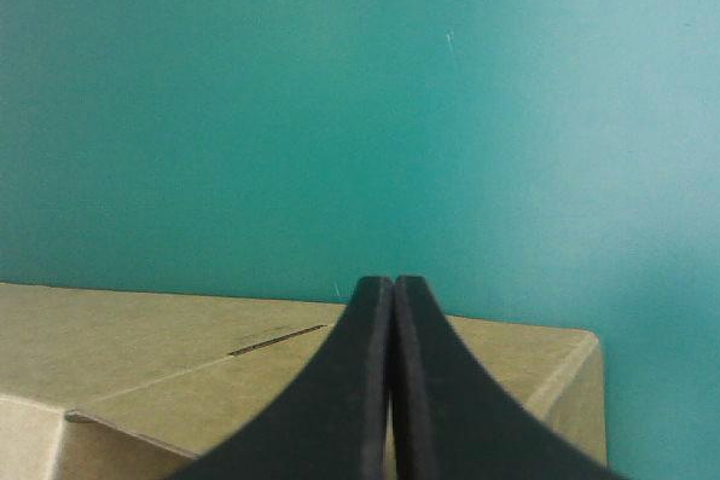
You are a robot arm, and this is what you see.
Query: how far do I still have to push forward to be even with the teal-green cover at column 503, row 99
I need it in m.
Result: 0.198 meters.
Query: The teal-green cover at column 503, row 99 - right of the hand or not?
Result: Yes.
